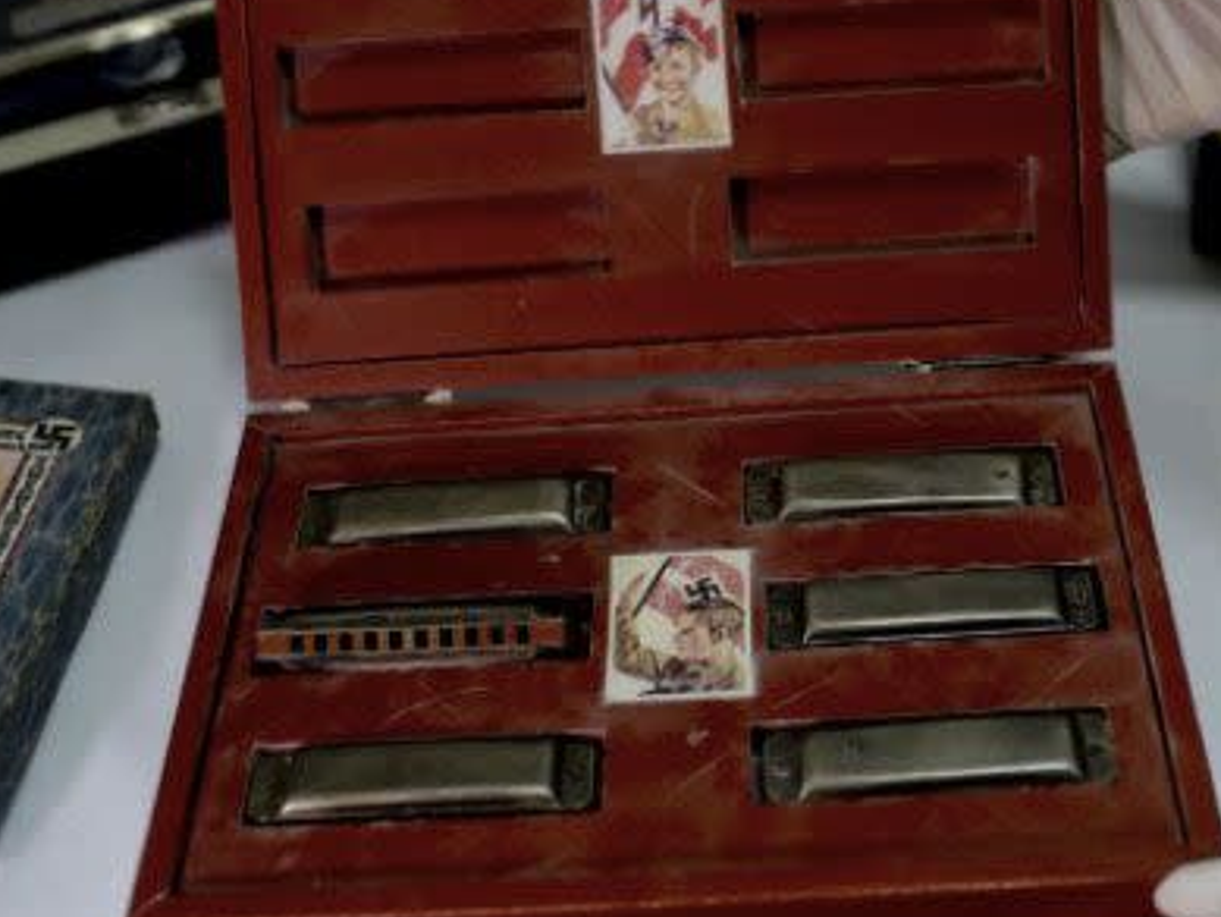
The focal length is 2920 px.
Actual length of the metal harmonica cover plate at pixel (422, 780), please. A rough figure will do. 10 centimetres
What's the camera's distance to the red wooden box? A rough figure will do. 98 centimetres
